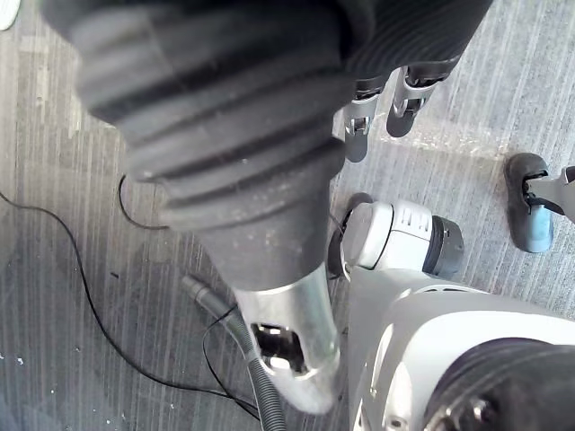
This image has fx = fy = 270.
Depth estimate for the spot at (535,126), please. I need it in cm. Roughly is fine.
51 cm
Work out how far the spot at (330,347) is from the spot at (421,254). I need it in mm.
276 mm
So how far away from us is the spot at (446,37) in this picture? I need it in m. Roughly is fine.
0.08 m
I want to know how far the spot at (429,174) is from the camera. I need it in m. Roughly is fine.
0.55 m
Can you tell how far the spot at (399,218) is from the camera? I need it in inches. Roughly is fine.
12 in
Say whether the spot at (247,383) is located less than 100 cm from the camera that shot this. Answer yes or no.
yes
